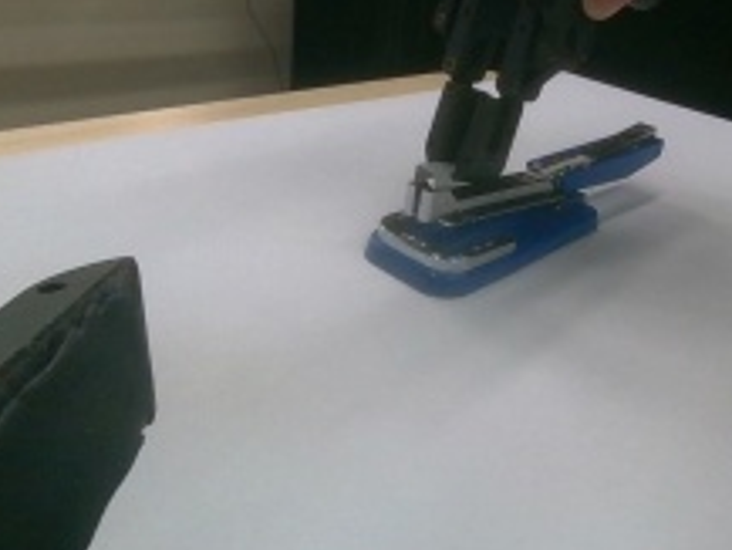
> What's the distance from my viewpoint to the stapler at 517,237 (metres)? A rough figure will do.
0.35 metres
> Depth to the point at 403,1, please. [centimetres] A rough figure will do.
153 centimetres
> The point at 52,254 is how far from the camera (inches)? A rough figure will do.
13 inches
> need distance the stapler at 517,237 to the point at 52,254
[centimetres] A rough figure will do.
21 centimetres
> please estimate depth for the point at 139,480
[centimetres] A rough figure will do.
22 centimetres
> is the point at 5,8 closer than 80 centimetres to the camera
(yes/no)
no
